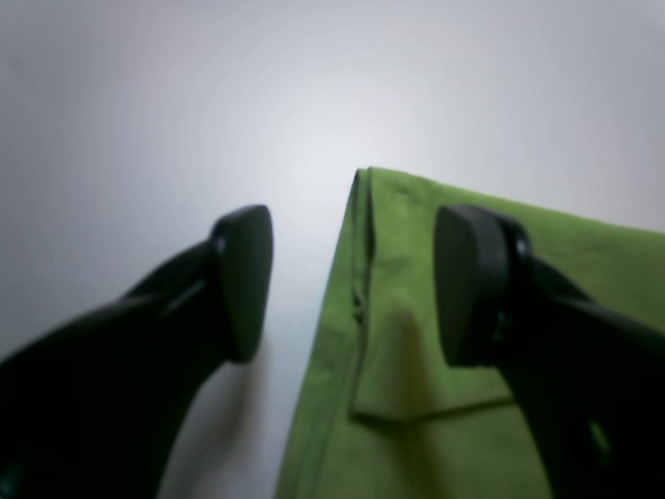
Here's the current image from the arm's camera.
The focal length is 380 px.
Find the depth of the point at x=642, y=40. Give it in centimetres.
~22.0 cm
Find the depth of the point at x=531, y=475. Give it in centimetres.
~14.8 cm
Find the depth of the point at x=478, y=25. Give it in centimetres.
~21.4 cm
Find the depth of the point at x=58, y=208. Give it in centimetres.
~17.1 cm
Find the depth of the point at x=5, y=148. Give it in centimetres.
~17.8 cm
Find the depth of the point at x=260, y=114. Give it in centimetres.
~19.0 cm
